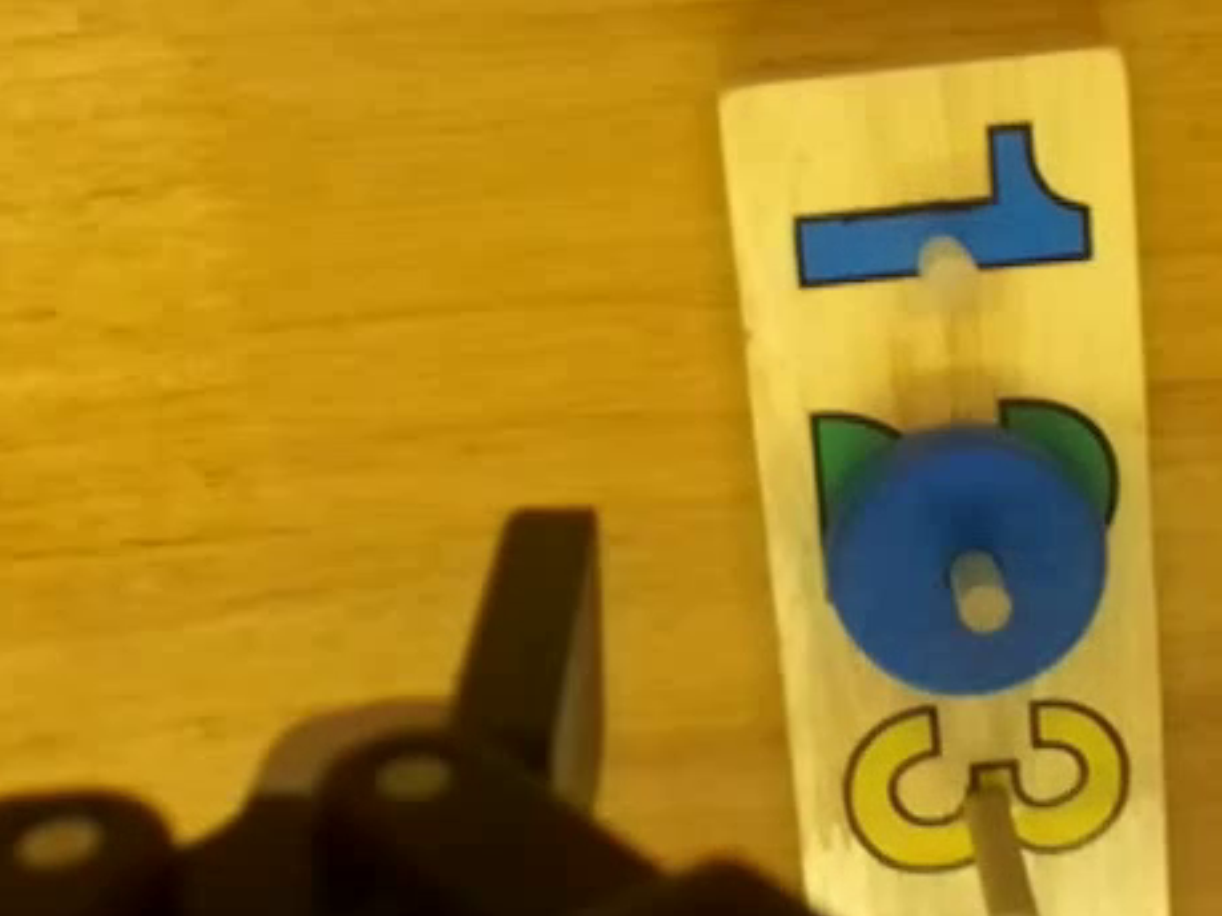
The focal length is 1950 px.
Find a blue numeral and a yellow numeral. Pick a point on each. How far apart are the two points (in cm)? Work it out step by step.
Blue numeral: at (1028, 222), depth ≈ 25.0 cm
Yellow numeral: at (874, 784), depth ≈ 27.5 cm
Offset in the image plane ≈ 7.9 cm
Depth offset = 27.5 - 25.0 = 2.5 cm
Distance = √(offset in the image plane² + depth offset²) = √(7.9² + 2.5²) = 8.3 cm
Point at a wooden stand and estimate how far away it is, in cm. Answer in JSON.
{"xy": [1087, 331], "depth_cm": 25.5}
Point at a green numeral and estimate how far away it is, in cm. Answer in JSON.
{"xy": [1082, 454], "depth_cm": 26.0}
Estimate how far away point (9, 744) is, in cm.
27.8
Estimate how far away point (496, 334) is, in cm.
26.2
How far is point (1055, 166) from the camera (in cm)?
24.8
